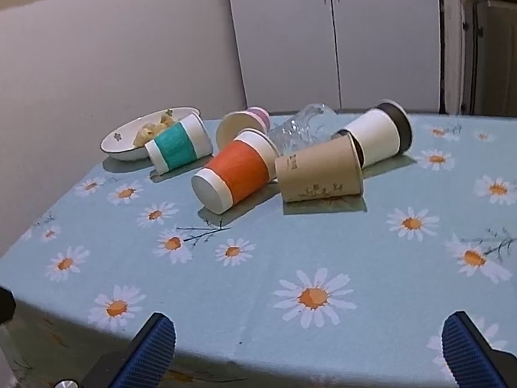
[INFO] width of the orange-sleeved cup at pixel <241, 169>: 62 mm
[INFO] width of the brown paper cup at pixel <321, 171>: 57 mm
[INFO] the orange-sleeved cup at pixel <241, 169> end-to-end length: 107 mm
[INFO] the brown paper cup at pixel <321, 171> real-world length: 87 mm
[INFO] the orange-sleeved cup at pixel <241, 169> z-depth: 389 mm
